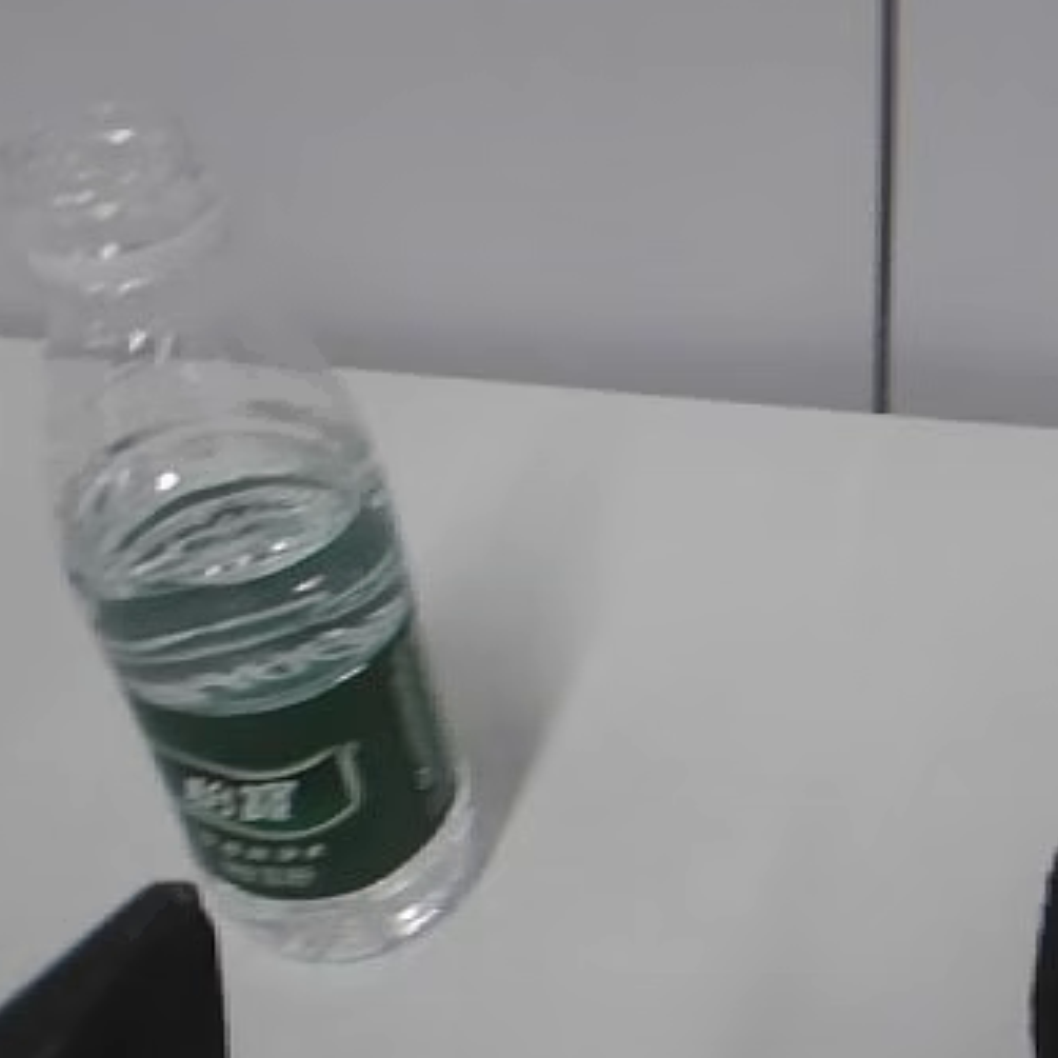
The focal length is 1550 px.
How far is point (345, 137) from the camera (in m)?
0.49
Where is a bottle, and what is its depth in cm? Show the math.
Location: (254, 611)
Edge pixels: (78, 593), (385, 475)
Size in pixels = sqrt((385 - 78)^2 + (593 - 475)^2) = 329 px
Real size: about 5.6 cm
Distance from the camera = focal length * real size / size in pixels = 1550 * 5.6 / 329 = 26.4 cm
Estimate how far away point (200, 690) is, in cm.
27.6
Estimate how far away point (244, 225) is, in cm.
52.5
